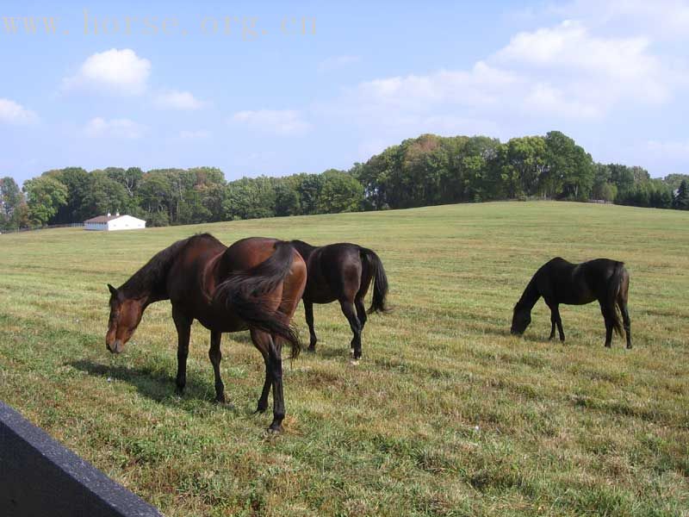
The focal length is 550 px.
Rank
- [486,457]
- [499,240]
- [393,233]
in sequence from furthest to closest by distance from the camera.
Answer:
[393,233] → [499,240] → [486,457]

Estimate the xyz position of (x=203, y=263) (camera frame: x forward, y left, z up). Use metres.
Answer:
(6.59, 1.67, -0.06)

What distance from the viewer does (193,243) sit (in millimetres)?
6965

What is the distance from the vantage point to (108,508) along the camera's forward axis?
184 cm

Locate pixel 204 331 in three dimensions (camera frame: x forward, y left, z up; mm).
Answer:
(10336, 2609, -1357)

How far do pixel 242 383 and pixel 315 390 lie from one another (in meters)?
0.99

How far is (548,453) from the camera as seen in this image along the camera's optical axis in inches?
199

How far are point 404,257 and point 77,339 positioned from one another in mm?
21508

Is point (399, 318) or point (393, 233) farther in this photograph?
point (393, 233)

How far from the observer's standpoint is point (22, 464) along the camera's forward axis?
231cm

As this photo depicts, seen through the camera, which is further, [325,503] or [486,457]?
[486,457]

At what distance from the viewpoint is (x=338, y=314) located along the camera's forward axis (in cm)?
1305

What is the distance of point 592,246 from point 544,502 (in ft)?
104

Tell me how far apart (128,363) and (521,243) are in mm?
30842

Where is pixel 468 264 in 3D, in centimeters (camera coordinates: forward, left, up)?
(2536, -565, -30)

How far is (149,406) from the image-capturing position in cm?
604

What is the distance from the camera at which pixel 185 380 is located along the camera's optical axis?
273 inches

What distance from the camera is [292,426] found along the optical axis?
5.64 meters

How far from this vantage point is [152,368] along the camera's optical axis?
25.5 ft

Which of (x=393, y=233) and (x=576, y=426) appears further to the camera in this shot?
(x=393, y=233)

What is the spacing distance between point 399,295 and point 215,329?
33.7ft

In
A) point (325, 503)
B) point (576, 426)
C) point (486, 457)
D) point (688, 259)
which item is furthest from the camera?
point (688, 259)

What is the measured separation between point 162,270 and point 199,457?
3.05m
